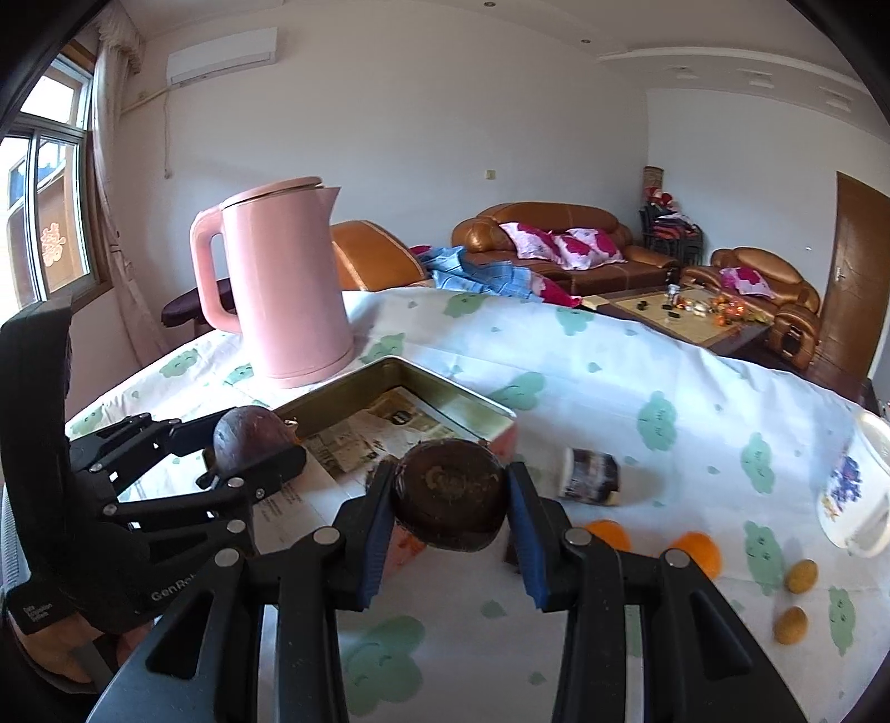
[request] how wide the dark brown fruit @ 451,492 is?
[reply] 1.4 in
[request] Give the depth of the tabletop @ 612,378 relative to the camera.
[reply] Looks like 12.7 in.
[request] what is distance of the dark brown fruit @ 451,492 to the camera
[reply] It's roughly 4.1 in from the lens.
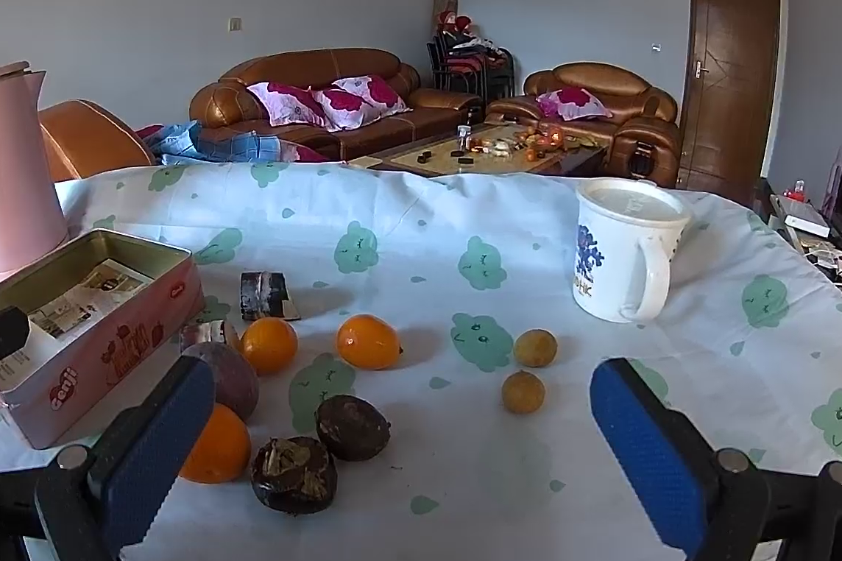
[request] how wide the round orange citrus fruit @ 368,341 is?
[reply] 1.8 in
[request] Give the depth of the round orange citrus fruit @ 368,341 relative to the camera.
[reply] Looks like 11.1 in.
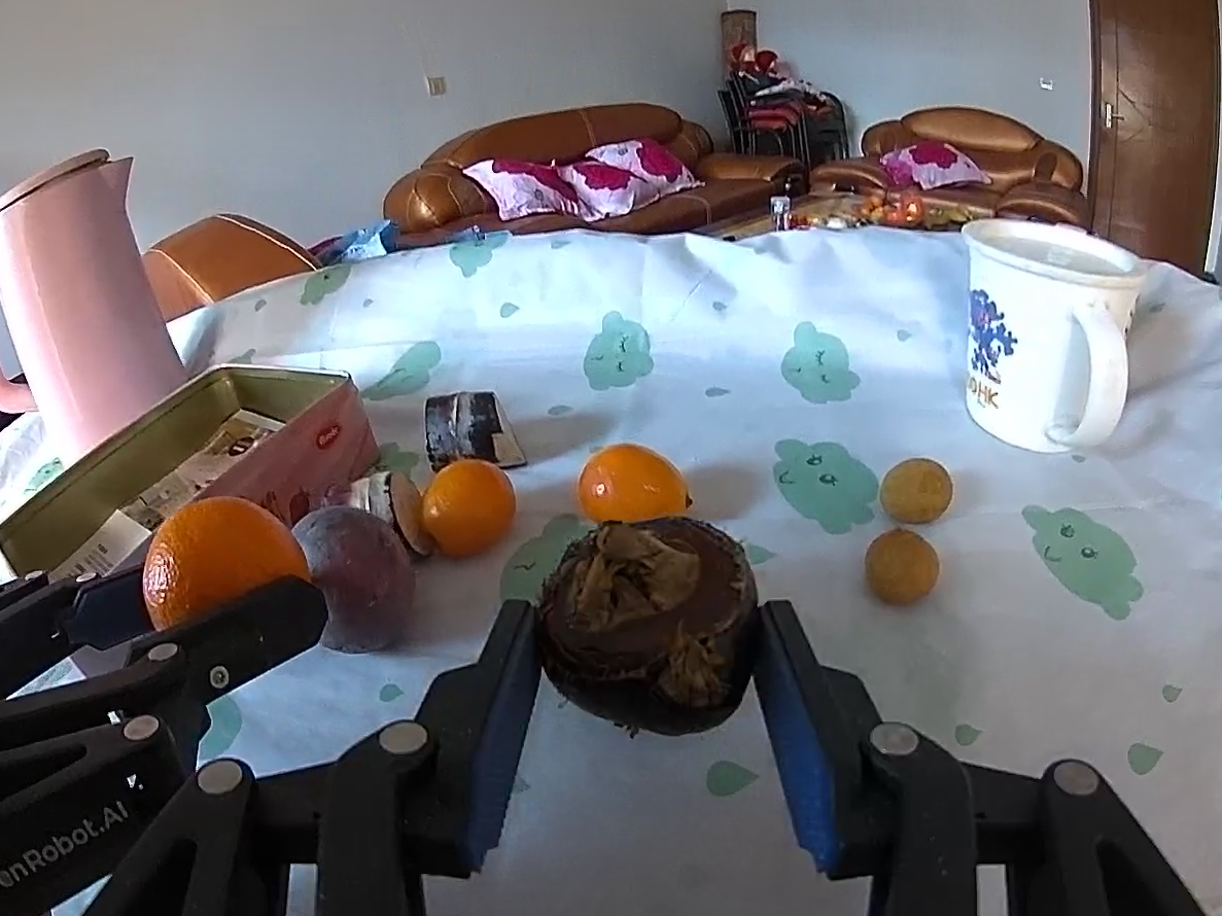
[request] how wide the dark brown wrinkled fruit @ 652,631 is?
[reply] 1.6 in
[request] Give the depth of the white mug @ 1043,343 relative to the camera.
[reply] Looks like 9.4 in.
